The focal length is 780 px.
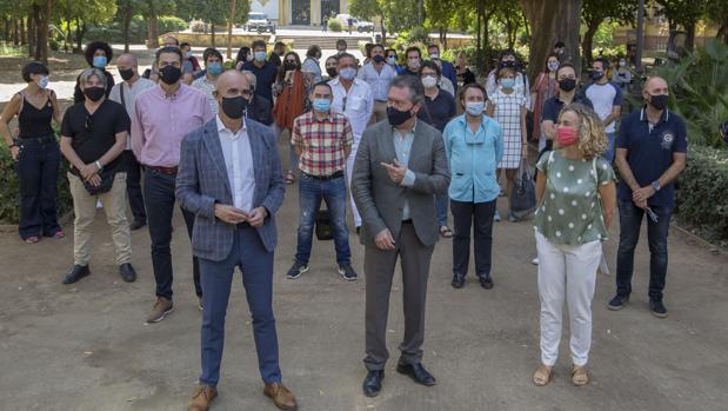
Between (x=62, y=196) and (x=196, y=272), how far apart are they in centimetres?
366

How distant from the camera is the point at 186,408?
4.52 meters

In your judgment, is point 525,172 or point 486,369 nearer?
point 486,369

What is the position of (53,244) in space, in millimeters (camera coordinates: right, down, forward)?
(-3169, 396, 7984)

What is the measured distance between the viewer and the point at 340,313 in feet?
20.0

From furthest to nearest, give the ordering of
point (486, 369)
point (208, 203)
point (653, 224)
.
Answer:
point (653, 224), point (486, 369), point (208, 203)

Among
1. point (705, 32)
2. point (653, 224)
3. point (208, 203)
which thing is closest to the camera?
point (208, 203)

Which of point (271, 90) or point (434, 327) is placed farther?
point (271, 90)

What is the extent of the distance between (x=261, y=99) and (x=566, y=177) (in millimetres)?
5317

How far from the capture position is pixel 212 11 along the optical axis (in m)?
51.1

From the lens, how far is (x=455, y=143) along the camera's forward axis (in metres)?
6.84

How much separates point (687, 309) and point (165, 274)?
4.14 meters

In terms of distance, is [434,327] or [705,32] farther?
[705,32]

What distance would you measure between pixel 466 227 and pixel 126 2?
144 feet

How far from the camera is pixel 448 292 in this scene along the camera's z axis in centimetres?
663

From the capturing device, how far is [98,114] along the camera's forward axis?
6543mm

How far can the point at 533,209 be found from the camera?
9.03 m

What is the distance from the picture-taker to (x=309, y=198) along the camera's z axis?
6.99 metres

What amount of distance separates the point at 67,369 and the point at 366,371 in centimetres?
194

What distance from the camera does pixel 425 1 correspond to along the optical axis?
120 ft

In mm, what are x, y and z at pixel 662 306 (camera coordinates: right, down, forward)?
(2349, 795, 6152)

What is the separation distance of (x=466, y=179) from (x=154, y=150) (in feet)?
8.49

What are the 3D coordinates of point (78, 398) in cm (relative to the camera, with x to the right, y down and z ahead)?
(-171, 115, 467)
